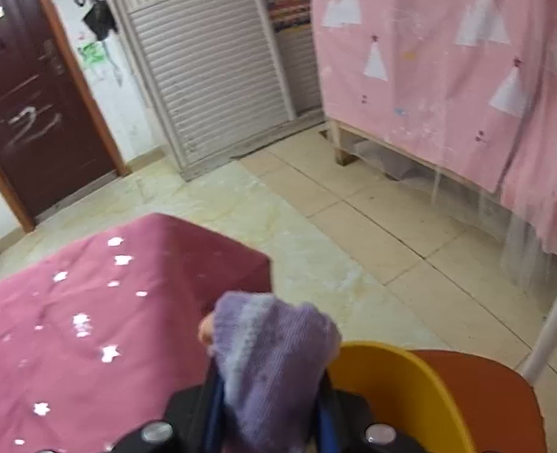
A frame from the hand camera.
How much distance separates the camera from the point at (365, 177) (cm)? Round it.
roughly 172 centimeters
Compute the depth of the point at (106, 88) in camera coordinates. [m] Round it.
roughly 2.17 meters
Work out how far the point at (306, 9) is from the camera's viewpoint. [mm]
roughly 1980 millimeters
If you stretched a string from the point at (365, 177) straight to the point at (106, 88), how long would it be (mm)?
roughly 1766 millimeters
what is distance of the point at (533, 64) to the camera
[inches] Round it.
roughly 30 inches
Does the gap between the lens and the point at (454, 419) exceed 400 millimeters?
no
